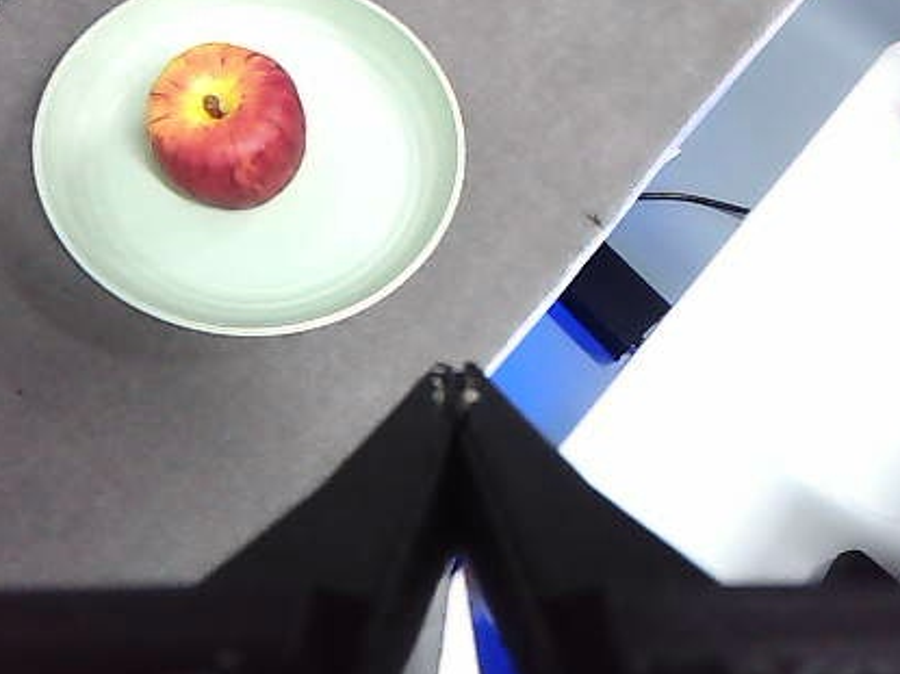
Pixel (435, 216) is 1.7 cm above the table.
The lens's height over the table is 44.0 cm.
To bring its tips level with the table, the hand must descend 31.1 cm.
